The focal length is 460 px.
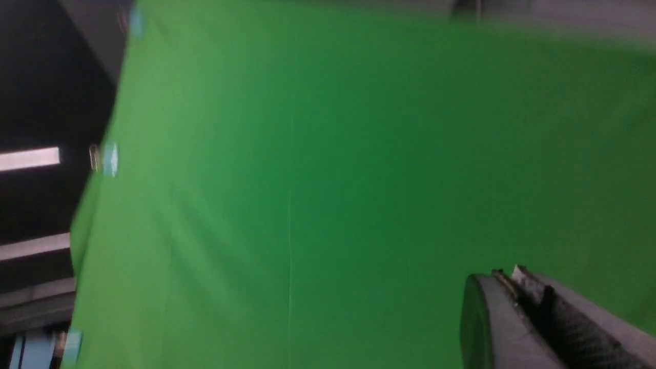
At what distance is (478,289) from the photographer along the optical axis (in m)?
0.106

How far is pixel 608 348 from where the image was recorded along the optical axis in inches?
3.28

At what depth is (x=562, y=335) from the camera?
9.0 centimetres

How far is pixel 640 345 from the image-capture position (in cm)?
8.6

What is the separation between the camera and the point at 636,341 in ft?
0.285

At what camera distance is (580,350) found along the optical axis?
3.35 inches

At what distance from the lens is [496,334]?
88mm
